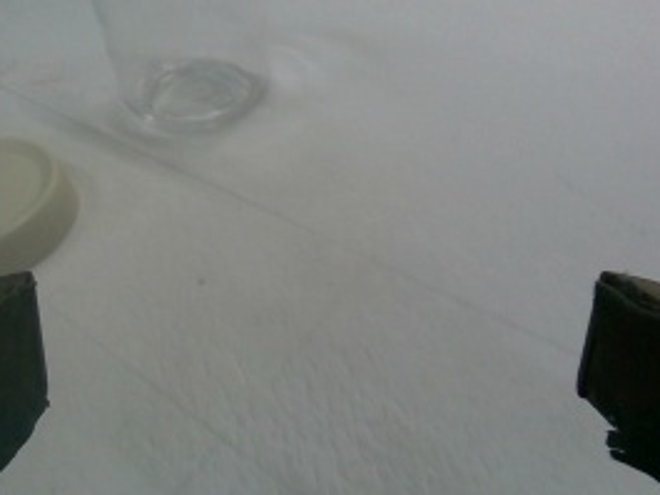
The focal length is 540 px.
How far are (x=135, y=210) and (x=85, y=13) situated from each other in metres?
0.239

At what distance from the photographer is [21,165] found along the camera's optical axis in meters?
0.240

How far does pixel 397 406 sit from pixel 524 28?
270mm

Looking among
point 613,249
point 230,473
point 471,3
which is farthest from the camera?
point 471,3

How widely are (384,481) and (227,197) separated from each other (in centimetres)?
14.3

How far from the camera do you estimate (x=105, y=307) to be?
208mm

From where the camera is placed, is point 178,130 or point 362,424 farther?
point 178,130

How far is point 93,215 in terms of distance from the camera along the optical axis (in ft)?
0.799

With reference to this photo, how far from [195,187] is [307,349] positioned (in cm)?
10.6

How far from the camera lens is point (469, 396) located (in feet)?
0.604

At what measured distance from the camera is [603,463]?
0.170m

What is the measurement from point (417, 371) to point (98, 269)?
0.445ft

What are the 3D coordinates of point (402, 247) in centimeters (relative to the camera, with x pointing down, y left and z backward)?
(0.0, -2.9, -22.9)

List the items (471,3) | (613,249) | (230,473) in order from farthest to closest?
(471,3) > (613,249) > (230,473)

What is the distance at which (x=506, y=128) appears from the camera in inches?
11.10

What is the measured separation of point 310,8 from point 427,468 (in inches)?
12.68

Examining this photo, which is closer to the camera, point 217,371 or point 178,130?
point 217,371

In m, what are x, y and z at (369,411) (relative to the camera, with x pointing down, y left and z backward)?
(0.054, -0.013, -0.179)

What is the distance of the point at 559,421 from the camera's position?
179 millimetres

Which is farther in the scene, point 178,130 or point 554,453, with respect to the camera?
point 178,130

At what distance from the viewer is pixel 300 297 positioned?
0.693 feet

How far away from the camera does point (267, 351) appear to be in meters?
0.194

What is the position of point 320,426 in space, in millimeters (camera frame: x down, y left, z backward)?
(58, 4, -175)
